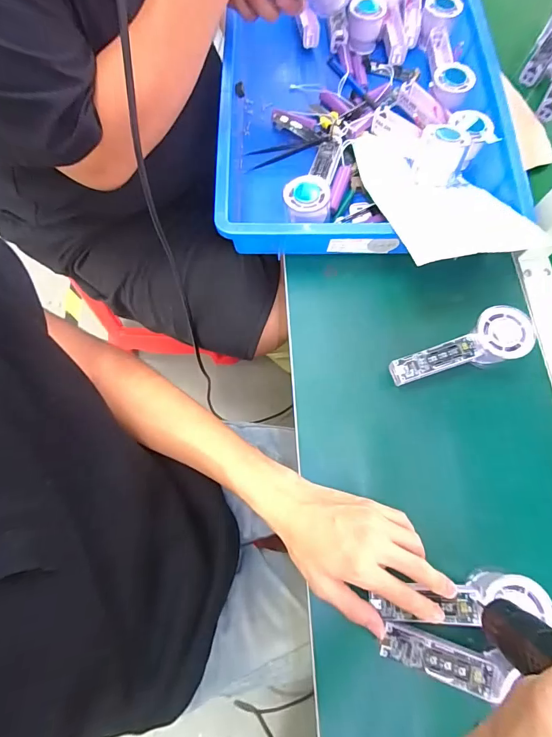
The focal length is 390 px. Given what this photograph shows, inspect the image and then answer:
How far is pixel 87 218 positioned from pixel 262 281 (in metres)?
0.285

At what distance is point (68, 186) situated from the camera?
0.496m

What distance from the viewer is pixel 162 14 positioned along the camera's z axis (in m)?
0.363

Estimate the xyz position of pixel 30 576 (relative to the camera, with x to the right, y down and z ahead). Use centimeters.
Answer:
(-12.6, 10.5, 21.8)

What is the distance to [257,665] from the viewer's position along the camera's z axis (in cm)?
51.5

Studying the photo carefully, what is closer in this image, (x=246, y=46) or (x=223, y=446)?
(x=223, y=446)

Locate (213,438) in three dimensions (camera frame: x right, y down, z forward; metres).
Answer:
(-0.062, 0.067, 0.404)

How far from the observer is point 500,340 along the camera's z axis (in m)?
0.407

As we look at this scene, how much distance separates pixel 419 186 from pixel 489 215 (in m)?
0.102

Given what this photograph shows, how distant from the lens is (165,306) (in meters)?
0.590

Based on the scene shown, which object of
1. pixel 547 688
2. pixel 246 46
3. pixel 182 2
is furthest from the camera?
pixel 246 46

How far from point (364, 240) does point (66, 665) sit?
1.505ft

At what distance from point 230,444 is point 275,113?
18.13 inches

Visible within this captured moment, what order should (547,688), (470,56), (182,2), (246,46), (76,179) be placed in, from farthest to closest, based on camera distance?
(246,46) → (470,56) → (76,179) → (182,2) → (547,688)

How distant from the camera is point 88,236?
613 mm

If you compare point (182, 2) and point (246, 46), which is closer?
point (182, 2)

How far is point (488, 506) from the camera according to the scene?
0.413 metres

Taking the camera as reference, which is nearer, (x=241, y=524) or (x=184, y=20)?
(x=184, y=20)

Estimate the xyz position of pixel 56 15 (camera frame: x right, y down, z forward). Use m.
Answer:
(-0.193, -0.312, 0.323)

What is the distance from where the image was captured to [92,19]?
0.371m

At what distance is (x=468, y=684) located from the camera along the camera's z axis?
34.7 centimetres

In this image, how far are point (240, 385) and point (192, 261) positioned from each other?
0.745 metres

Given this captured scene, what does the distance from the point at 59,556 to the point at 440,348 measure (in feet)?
1.250
